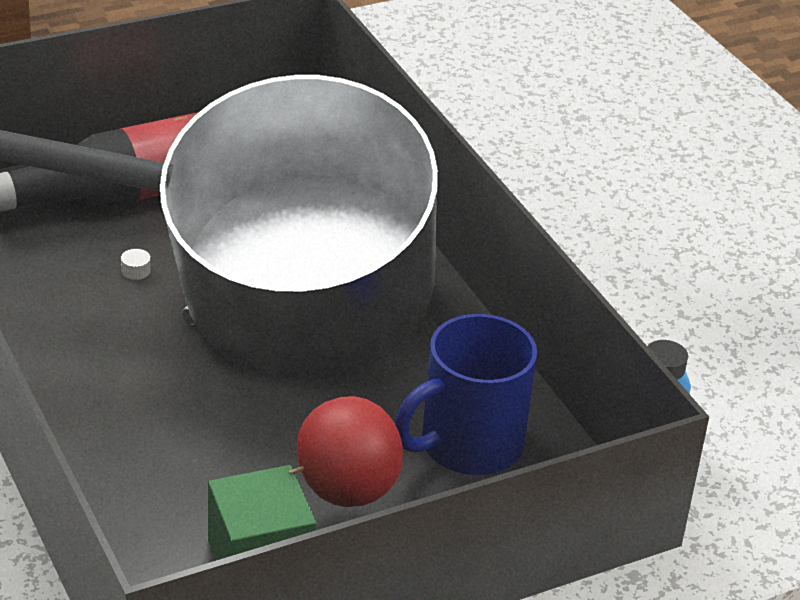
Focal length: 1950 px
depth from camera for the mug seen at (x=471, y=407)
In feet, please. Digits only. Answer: 4.4
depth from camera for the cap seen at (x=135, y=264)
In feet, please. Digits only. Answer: 5.0
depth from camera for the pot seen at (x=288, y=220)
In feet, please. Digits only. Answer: 5.0
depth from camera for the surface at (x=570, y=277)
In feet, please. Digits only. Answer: 4.6
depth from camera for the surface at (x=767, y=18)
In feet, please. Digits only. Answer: 11.6
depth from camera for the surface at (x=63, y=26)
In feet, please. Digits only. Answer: 11.0
